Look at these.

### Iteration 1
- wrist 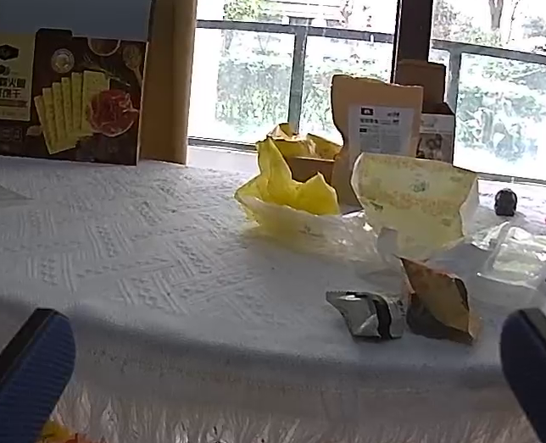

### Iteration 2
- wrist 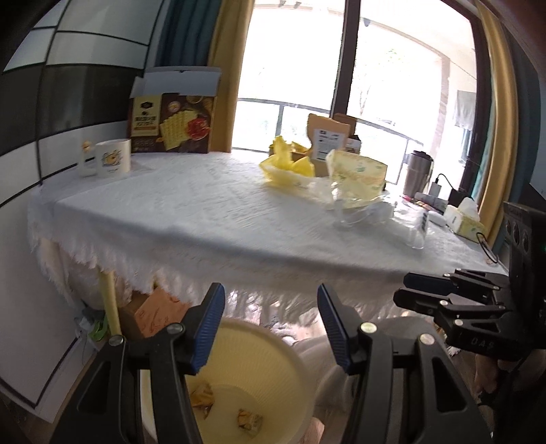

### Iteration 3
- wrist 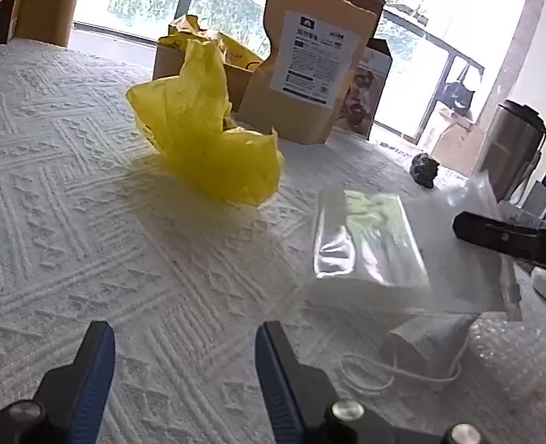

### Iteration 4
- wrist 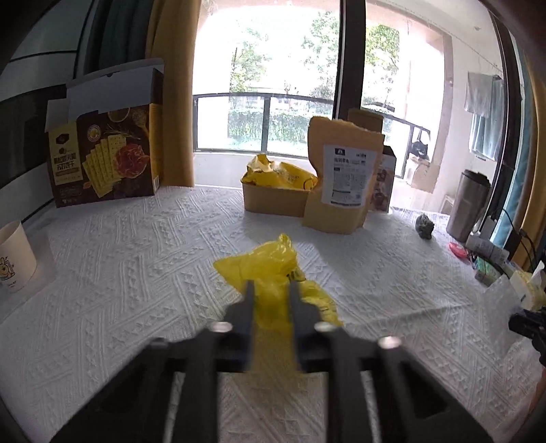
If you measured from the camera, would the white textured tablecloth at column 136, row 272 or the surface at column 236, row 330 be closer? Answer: The surface at column 236, row 330
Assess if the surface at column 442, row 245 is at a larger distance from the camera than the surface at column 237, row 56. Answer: No
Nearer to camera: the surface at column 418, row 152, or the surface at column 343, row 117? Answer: The surface at column 343, row 117
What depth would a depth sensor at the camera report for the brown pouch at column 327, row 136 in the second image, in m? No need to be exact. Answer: Around 0.56 m
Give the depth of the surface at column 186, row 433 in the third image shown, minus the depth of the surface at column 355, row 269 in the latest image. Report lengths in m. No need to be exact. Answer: -0.14 m
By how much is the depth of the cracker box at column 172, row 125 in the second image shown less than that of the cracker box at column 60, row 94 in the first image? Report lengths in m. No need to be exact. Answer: 0.21 m
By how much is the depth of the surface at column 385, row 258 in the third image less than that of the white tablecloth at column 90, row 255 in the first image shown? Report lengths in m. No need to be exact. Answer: 0.23 m
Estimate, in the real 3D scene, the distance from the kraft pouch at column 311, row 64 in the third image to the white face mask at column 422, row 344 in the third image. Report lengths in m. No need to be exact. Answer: Around 0.33 m
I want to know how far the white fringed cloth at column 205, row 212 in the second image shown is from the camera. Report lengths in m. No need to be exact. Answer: Around 0.29 m
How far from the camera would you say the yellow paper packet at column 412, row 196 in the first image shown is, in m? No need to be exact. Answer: Around 0.50 m
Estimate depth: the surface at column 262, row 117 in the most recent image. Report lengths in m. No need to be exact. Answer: Around 1.87 m
